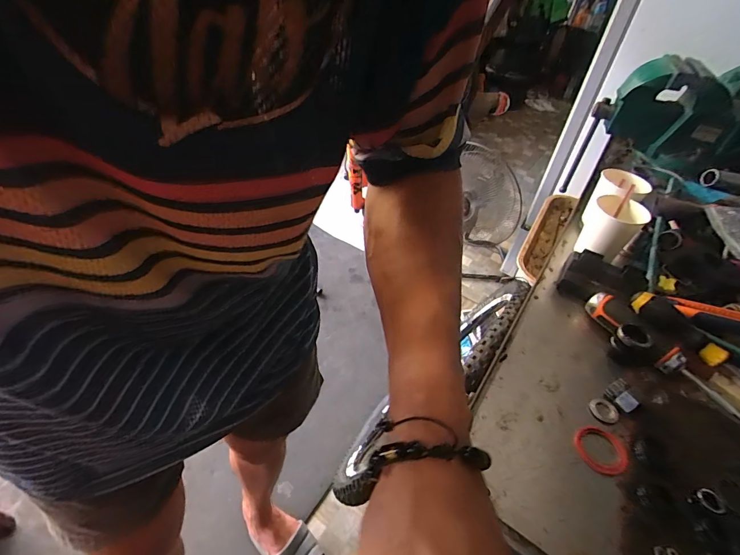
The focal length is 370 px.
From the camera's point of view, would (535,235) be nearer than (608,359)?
No

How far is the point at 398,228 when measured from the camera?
0.920 feet

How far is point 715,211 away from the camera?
0.574 m

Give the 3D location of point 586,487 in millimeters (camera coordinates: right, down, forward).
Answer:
(193, 187, 332)

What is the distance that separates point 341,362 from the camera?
1.435 metres

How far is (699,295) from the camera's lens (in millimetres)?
503

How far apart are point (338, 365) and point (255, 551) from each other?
61.3 cm

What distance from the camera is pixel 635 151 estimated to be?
830 mm

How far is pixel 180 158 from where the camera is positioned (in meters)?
0.250

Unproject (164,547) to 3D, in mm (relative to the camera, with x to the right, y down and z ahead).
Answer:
(-295, 388, 536)

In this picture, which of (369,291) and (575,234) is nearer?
(575,234)

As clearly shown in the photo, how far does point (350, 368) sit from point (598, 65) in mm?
1305

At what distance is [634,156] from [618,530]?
80.3 cm

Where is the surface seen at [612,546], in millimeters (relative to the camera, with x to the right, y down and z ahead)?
(193, 214, 297)

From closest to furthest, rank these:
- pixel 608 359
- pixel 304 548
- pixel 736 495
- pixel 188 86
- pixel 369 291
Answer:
1. pixel 188 86
2. pixel 736 495
3. pixel 608 359
4. pixel 304 548
5. pixel 369 291

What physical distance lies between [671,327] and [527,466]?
0.837 feet

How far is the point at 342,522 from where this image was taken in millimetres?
1050

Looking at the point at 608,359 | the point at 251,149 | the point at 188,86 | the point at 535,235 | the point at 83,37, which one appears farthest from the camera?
the point at 535,235

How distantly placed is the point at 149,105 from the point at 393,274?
169 mm

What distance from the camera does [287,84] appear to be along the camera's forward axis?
0.609 feet

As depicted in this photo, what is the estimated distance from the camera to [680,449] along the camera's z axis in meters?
0.352

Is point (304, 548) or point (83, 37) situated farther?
point (304, 548)

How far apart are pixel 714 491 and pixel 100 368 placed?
1.674 ft
